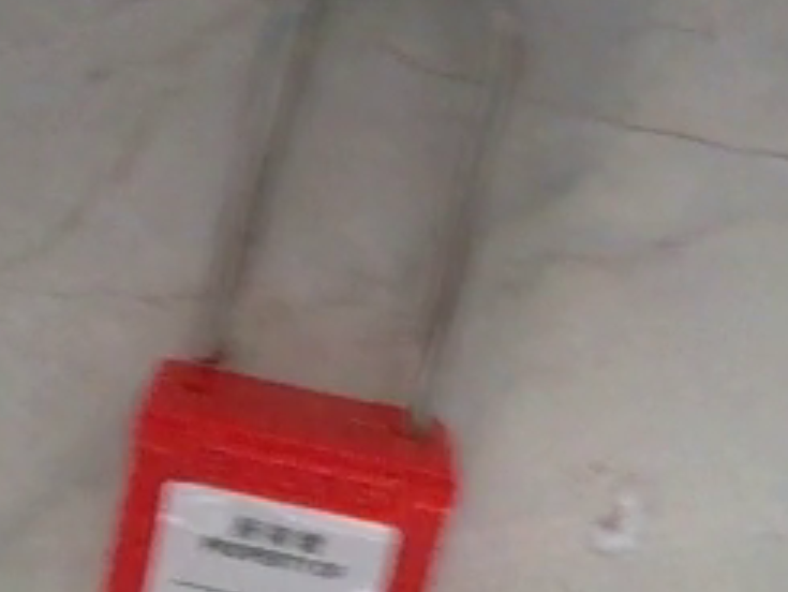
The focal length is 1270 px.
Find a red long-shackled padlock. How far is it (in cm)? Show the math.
Pixel: (284, 506)
Opposite edges: (147, 397), (450, 456)
Span in the image = sqrt((450 - 147)^2 + (456 - 397)^2) = 309 px
Actual span ≈ 3.7 cm
Distance from the camera = focal length * actual span / span in the image = 1270 * 3.7 / 309 = 15.2 cm
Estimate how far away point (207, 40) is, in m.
0.15
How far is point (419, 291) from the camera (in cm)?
16.0
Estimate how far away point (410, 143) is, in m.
0.15
